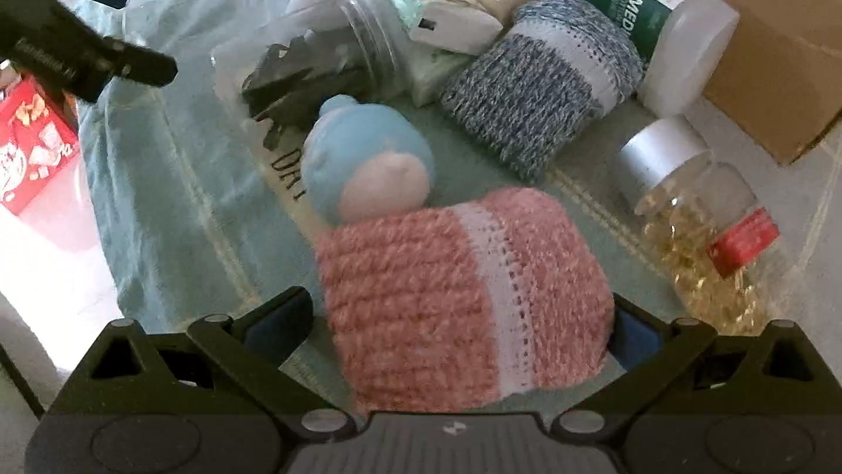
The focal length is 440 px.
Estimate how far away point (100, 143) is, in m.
0.18
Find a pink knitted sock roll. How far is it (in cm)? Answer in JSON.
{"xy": [464, 301], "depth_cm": 11.3}
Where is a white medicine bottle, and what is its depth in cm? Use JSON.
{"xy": [645, 8], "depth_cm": 15.9}
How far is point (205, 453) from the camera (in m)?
0.04
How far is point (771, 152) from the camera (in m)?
0.19
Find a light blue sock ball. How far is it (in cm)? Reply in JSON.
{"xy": [370, 161], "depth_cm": 13.1}
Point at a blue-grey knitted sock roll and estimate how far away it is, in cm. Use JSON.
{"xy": [540, 84], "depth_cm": 16.4}
